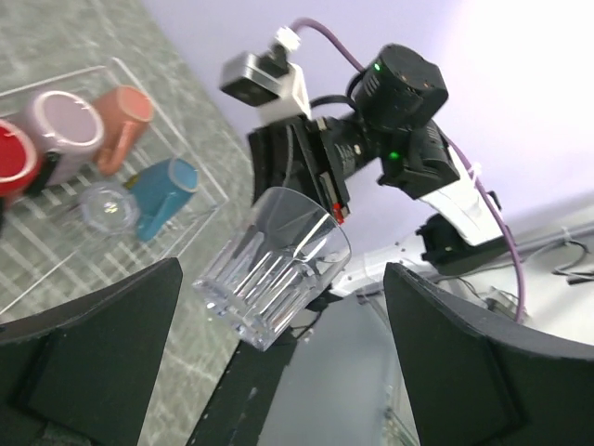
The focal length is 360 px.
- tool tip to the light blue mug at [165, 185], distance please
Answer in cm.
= 38.0
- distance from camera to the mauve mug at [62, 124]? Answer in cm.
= 40.3
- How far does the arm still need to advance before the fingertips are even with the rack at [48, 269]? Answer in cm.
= 16.3
